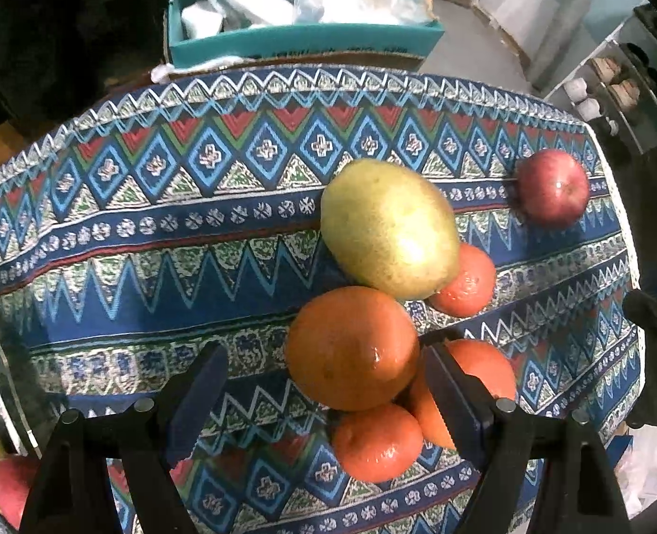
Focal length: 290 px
> In this picture, how far from the camera is the spot @ (487, 369)? [centimeters] Digits only.
13.1
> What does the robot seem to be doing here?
It seems to be getting ready to pick up fruit from a cloth-covered table.
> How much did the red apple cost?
I can't tell the apple's price from a photo.
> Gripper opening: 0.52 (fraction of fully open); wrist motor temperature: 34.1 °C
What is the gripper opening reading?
0.52 of fully open
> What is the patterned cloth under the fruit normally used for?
It is normally used to cover and decorate a table or similar surface.
> What's the distance between the small mandarin @ (377, 444) and the big orange @ (352, 347)? [centimeters] Digits only.
5.6
